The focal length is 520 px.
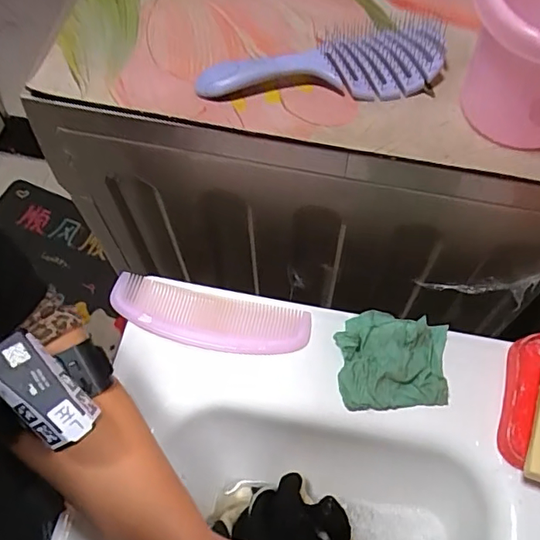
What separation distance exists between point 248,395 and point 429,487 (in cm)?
20.7

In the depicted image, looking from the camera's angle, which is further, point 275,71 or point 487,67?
point 275,71

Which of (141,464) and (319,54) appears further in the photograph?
(319,54)

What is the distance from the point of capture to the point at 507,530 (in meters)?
0.415

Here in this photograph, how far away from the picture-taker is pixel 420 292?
63.4 centimetres

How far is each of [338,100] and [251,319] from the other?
21.6 centimetres

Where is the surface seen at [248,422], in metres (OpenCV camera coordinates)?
(-0.020, 0.150, 0.489)

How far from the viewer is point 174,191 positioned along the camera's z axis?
559 millimetres

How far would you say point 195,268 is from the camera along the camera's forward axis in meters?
0.662

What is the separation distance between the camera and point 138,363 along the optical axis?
50.0 centimetres

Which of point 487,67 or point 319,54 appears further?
point 319,54

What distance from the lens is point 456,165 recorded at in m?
0.436

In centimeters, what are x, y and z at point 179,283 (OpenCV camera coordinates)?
(-9.2, 1.6, 53.7)

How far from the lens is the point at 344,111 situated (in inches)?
18.96

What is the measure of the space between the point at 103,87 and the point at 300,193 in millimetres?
202

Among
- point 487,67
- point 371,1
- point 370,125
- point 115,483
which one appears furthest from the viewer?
point 371,1

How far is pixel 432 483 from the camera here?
1.605 ft

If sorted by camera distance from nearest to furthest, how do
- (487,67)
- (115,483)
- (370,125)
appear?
(115,483), (487,67), (370,125)

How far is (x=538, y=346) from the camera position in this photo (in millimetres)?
479

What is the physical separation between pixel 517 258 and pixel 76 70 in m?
0.460

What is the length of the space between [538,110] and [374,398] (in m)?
0.270

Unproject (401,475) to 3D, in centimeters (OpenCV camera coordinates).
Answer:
(13.4, 20.8, 49.3)

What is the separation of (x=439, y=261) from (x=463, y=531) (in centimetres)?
28.8
